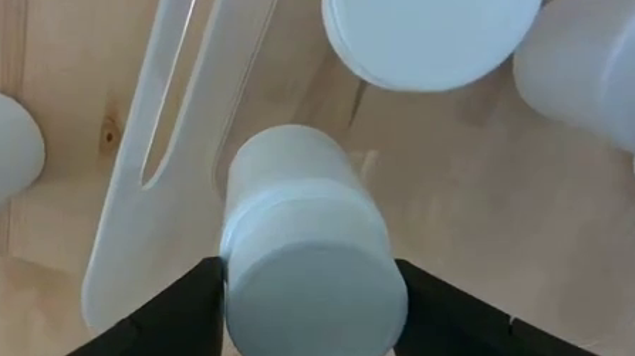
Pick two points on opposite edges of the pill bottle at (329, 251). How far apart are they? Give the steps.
Actual span ≈ 3.4 cm
Endpoints: (225, 261), (390, 246)
Span in pixels = √((390 - 225)² + (261 - 246)²) = 166 px
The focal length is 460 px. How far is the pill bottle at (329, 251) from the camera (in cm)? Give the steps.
Depth = focal length · actual span / span in pixels = 460 · 3.4 / 166 = 9.4 cm
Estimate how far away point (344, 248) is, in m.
0.09
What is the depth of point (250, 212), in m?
0.10
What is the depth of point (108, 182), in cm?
18.4
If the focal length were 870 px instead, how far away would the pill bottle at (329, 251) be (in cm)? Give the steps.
Depth = focal length · actual span / span in pixels = 870 · 3.4 / 166 = 17.8 cm
